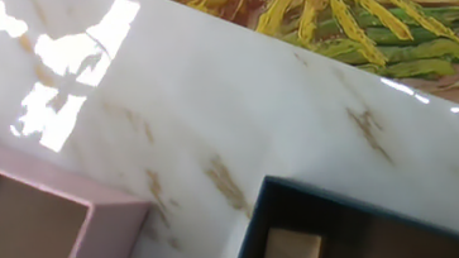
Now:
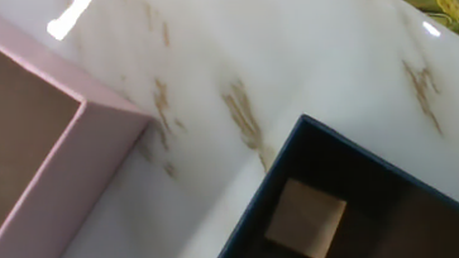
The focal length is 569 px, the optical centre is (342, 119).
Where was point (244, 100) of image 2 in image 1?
[224, 171]
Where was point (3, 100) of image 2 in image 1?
[26, 216]
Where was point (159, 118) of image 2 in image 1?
[157, 201]
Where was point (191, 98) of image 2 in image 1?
[180, 179]
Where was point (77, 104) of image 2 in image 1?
[86, 208]
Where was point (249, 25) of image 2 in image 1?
[215, 109]
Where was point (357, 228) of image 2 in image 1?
[339, 256]
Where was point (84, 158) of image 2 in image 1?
[101, 250]
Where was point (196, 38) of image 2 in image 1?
[174, 129]
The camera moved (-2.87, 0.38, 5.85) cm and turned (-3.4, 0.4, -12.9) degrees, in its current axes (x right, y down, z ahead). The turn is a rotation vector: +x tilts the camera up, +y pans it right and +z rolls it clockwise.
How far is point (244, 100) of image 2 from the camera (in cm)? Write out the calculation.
Same point in image 1: (224, 171)
Lens distortion: small
With the camera's turn undone = (224, 171) rotated by (3.4, -0.4, 12.9) degrees = (215, 109)
Shift in x = 215 - 244 = -29 px
Pixels from centre = 215 - 342 = -127 px
Depth = (focal length × move right - pixels from centre × move ahead) / shift = (569 × (-2.87) - (-127) × 5.85) / (-29) = (-1633.03 - (-742.95)) / (-29) = -890.08 / (-29) = 30.7 cm
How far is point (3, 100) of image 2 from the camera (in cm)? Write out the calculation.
Same point in image 1: (26, 216)
Lens distortion: small
With the camera's turn undone = (26, 216) rotated by (3.4, -0.4, 12.9) degrees = (12, 109)
Shift in x = 12 - 3 = 9 px, too small to triangulate
Depth by eye ≈ 30.7 cm
